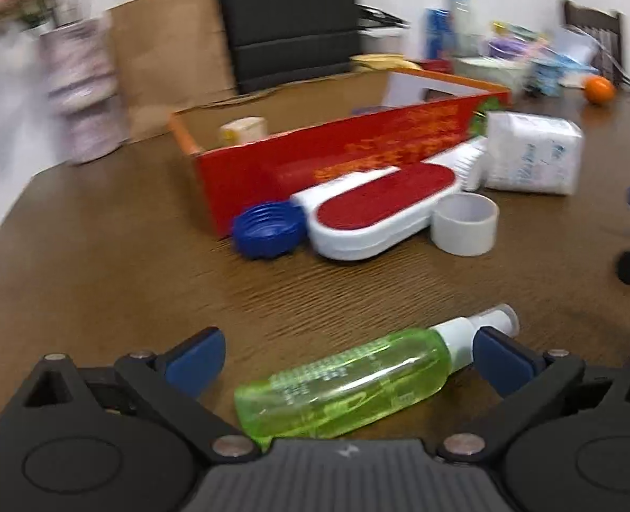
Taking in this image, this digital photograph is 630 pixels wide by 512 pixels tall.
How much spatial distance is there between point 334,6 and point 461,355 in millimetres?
698

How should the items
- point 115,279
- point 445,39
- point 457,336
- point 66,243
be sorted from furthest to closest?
1. point 445,39
2. point 66,243
3. point 115,279
4. point 457,336

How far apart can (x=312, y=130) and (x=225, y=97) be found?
44.9cm

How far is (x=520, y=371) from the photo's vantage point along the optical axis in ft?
0.329

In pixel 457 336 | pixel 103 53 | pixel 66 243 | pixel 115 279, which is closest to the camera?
pixel 457 336

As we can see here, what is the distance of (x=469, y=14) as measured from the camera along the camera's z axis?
2.649ft

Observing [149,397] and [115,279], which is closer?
[149,397]

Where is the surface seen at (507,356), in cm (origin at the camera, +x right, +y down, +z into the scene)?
(5.8, 3.2, 10.9)

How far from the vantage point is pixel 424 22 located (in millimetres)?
831

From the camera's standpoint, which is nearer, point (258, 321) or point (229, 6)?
point (258, 321)

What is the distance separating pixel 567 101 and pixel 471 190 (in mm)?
493

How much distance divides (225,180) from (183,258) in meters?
0.069

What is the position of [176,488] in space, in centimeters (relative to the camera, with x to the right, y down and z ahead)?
(-2.2, 3.5, 5.0)

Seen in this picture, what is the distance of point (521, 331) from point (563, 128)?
191mm

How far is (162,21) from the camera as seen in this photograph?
58.0cm

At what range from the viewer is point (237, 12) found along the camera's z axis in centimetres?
58.5

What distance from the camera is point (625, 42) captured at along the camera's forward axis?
104.6 centimetres

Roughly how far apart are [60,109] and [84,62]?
0.291 feet

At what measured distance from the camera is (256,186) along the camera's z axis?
11.61 inches

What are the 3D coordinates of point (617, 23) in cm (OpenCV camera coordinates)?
(109.9, -85.1, 93.8)

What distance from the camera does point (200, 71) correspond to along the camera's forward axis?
0.635 meters

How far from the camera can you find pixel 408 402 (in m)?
0.148

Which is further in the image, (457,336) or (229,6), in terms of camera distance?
(229,6)
